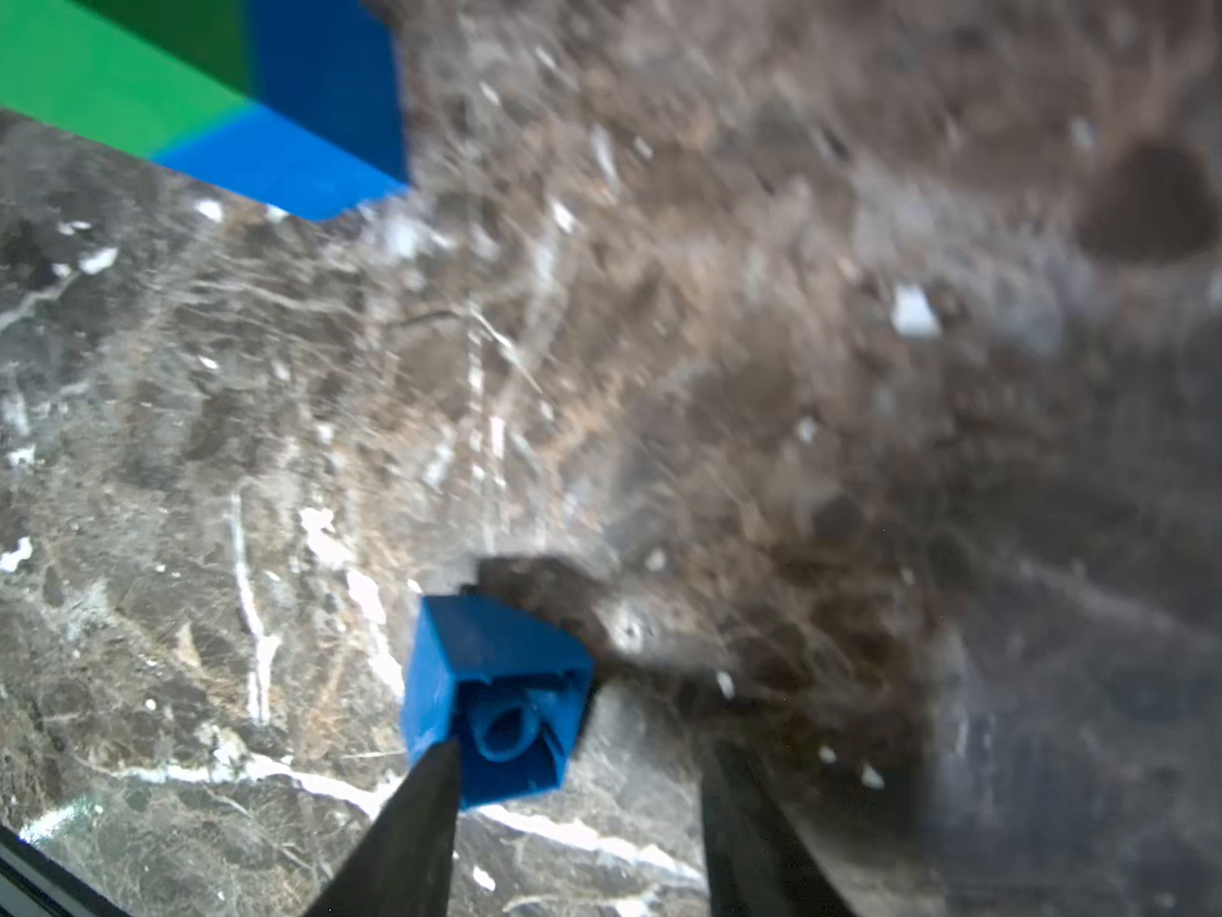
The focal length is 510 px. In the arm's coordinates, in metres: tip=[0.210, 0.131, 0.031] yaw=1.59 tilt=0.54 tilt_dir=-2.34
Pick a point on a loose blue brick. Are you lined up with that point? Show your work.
Loose blue brick: pixel (496, 689)
Spot straight below the gripper: (614, 702)
Gap right in the picture ≈ -0.021 m
Gap up in the picture ≈ 0.007 m
Picture right, in the arm's axes = (cos(yaw), sin(yaw)) = (cos(1.59), sin(1.59)) = (-0.019, 1.000)
Picture up, in the arm's axes = (-sin(yaw), cos(yaw)) = (-1.000, -0.019)
Move = gap right × picture right + gap up × picture up = -0.021 × (-0.019, 1.000) + 0.007 × (-1.000, -0.019) = (-0.007, -0.021) m
New position = tip + move = (0.210, 0.131) + (-0.007, -0.021) = (0.203, 0.110) m
Distance to move = √((-0.007)² + (-0.021)²) = 0.022 m
Lined up (within 0.02 m)? 0.022 ≥ 0.02, so no
